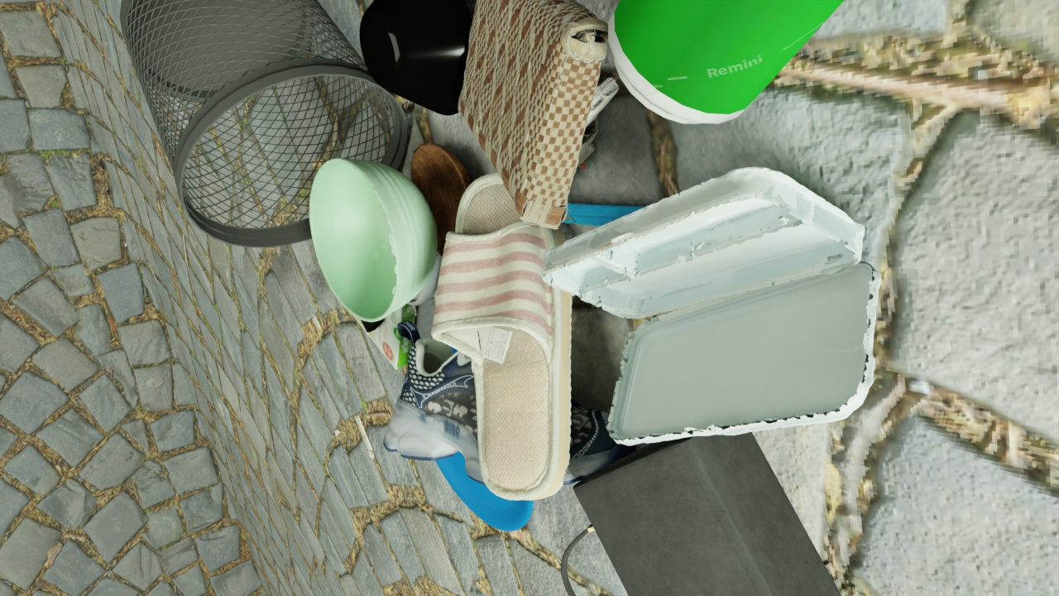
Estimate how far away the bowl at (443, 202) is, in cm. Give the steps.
Edges: (424, 143), (441, 253)
Actual span across the line of sight ≈ 10.3 cm
Span in the image = √((441 - 424)² + (253 - 143)²) = 111 px
Focal length ≈ 760 px
Distance from the camera = focal length × actual span / span in the image = 760 × 10.3 / 111 = 70.5 cm
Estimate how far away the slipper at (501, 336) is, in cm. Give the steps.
Edges: (501, 179), (501, 497)
Actual span across the line of sight ≈ 25.0 cm
Span in the image = 497 - 179 = 318 px
Distance from the camera = focal length × actual span / span in the image = 760 × 25.0 / 318 = 59.7 cm
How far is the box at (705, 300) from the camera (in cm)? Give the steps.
Edges: (542, 277), (880, 277)
Actual span across the line of sight ≈ 19.8 cm
Span in the image = 880 - 542 = 338 px
Distance from the camera = focal length × actual span / span in the image = 760 × 19.8 / 338 = 44.5 cm
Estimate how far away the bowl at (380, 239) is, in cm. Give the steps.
Edges: (370, 161), (370, 322)
Actual span across the line of sight ≈ 15.0 cm
Span in the image = 322 - 161 = 161 px
Distance from the camera = focal length × actual span / span in the image = 760 × 15.0 / 161 = 70.8 cm
